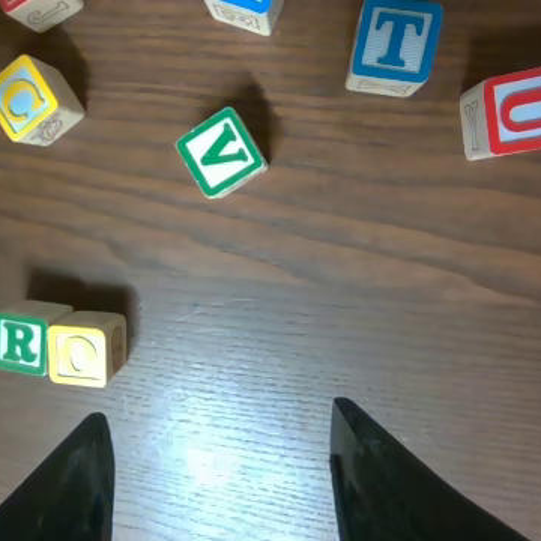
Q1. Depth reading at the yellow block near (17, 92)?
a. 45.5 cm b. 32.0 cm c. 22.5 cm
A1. c

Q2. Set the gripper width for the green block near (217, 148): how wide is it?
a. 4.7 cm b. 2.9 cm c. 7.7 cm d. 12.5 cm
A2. b

